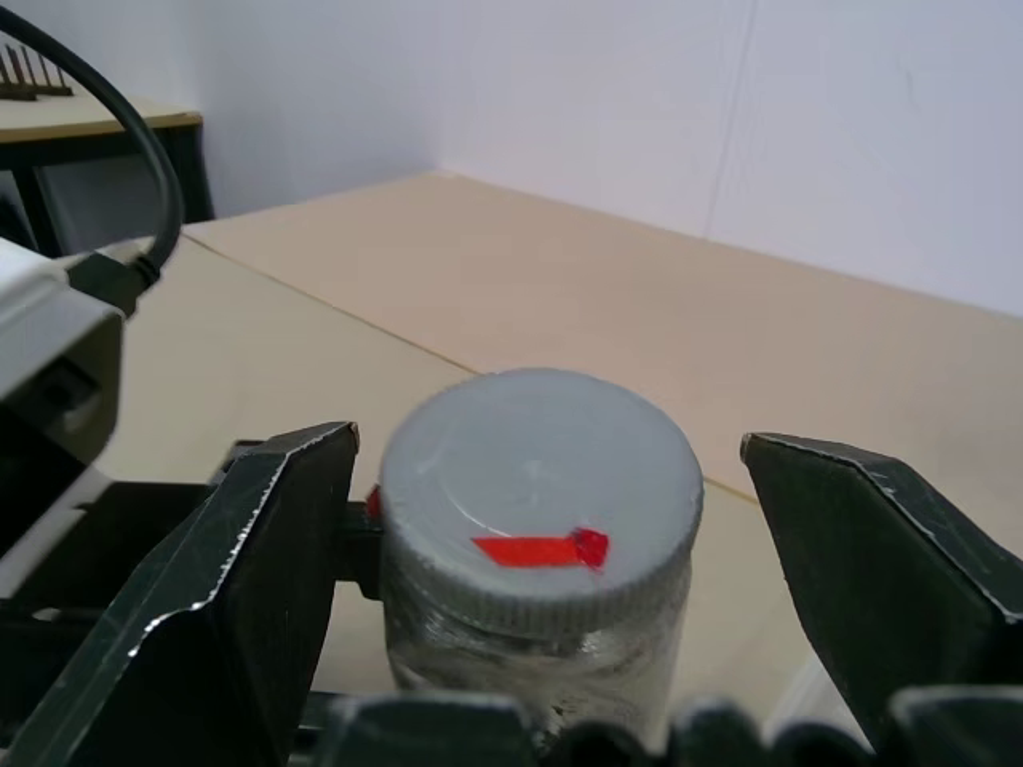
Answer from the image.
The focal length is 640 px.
Operator: In the real world, how wide is the lid? (Unit: centimeters)
Robot: The width of the lid is 4.3 cm.
Operator: How far away from the viewer does the lid sit? (Unit: centimeters)
Robot: The photo places the lid at a depth of 8.1 cm.
